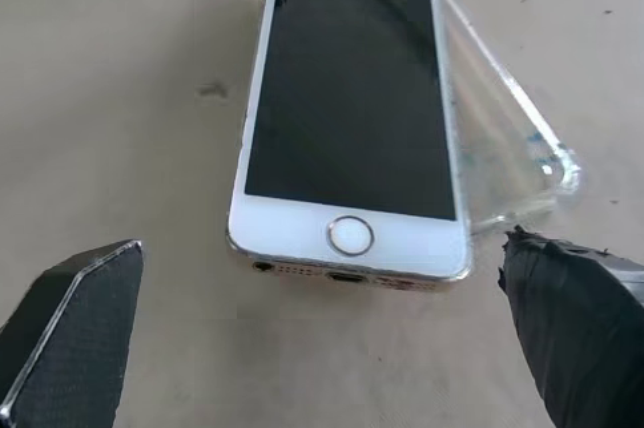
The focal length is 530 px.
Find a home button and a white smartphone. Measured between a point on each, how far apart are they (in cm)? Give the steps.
Home button: at (349, 233), depth ≈ 11.6 cm
White smartphone: at (349, 196), depth ≈ 12.2 cm
Difference across the image ≈ 0.8 cm
Depth difference = 12.2 − 11.6 = 0.6 cm
Distance = √(difference across the image² + depth difference²) = √(0.8² + 0.6²) = 1.0 cm
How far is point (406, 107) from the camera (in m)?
0.138
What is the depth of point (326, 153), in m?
0.128
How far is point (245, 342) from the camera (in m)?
0.121
